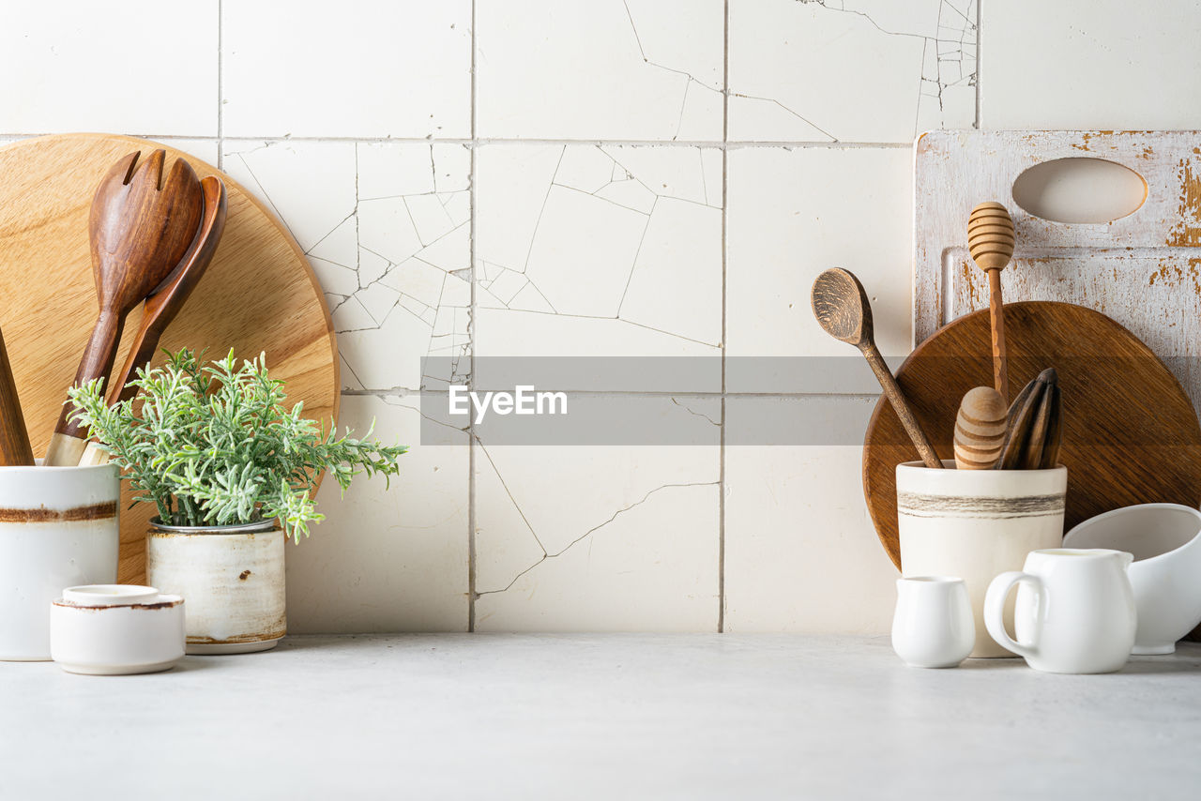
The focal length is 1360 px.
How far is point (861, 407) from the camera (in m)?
0.95
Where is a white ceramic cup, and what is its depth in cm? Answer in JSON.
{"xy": [977, 525], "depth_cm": 83.9}
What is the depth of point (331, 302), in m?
0.95
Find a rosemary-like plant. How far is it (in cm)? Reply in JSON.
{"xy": [223, 444], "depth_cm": 84.1}
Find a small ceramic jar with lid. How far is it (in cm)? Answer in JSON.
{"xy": [116, 629], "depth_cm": 79.5}
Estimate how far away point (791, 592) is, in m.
0.95
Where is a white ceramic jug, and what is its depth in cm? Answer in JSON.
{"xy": [1068, 611], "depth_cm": 80.9}
